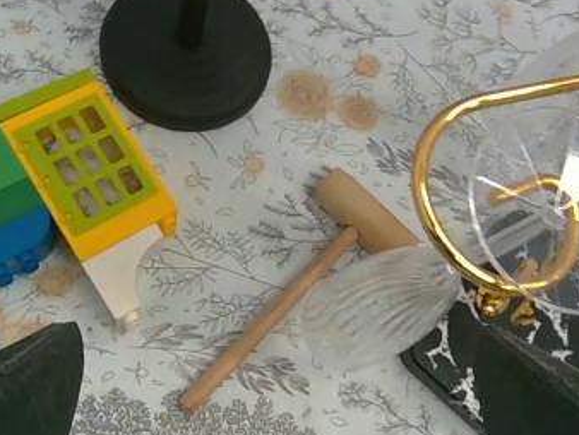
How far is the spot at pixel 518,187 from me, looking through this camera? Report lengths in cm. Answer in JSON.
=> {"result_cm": 19}
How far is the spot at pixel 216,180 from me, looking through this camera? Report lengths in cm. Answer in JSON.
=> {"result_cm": 44}
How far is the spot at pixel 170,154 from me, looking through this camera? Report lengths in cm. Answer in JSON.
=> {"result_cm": 44}
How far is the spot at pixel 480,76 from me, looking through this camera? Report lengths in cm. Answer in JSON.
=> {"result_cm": 52}
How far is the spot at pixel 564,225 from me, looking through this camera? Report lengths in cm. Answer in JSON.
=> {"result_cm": 19}
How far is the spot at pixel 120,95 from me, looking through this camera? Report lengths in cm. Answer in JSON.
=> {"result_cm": 44}
